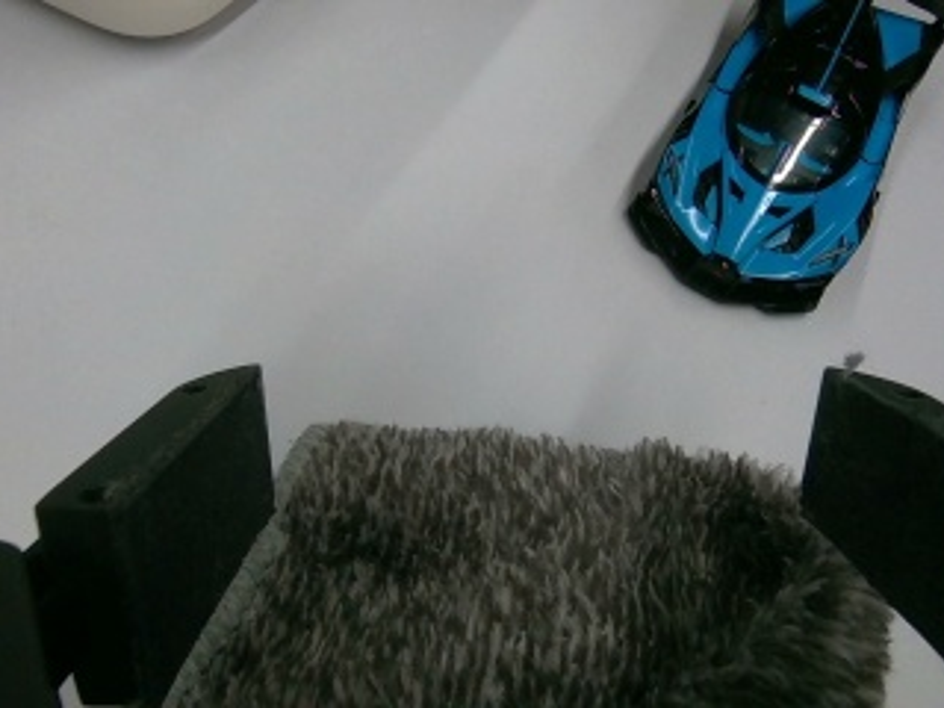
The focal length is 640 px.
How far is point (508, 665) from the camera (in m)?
0.10
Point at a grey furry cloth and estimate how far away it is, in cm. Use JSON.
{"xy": [488, 567], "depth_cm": 11.5}
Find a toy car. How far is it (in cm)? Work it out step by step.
Pixel: (756, 199)
Edges: (713, 81), (878, 178)
Apparent size = sqrt((878 - 713)^2 + (178 - 81)^2) = 191 px
Real size ≈ 6.2 cm
Depth = focal length * real size / apparent size = 640 * 6.2 / 191 = 20.8 cm
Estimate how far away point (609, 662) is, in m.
0.10
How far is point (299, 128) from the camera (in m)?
0.22
